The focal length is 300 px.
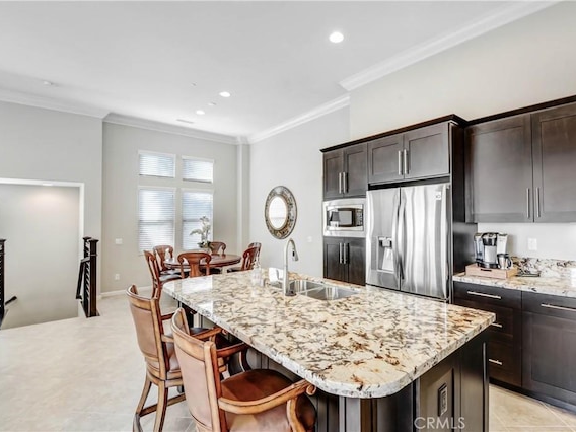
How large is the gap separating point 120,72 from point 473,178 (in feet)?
14.9

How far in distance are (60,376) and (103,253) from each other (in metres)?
3.30

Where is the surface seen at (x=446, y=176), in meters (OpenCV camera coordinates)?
(1.54, -0.38, 2.86)

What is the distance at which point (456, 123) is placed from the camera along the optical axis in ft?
9.35

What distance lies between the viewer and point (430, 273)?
9.46 ft

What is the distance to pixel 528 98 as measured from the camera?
2703 mm

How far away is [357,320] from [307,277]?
3.71 feet

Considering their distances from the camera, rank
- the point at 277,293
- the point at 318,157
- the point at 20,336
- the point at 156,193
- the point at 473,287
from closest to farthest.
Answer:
the point at 277,293 → the point at 473,287 → the point at 20,336 → the point at 318,157 → the point at 156,193

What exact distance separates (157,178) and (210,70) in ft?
10.4

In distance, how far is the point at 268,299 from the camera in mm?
2024

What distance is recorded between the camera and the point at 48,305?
619 cm

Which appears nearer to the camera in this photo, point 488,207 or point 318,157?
point 488,207

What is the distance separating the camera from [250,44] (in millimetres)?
3464

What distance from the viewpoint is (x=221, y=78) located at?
434 centimetres

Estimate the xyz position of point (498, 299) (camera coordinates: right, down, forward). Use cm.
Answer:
(178, 71, 248)

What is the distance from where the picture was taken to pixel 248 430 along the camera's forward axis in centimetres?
125

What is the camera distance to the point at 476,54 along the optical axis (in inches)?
120

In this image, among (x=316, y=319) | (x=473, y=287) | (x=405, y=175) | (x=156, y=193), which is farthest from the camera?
(x=156, y=193)

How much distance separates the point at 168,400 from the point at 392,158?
3035 millimetres

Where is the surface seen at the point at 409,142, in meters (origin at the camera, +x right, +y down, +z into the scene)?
(1.28, -0.77, 3.14)

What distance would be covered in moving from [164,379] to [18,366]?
8.11 feet

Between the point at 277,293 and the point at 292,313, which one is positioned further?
the point at 277,293

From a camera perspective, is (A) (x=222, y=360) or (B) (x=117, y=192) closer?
(A) (x=222, y=360)
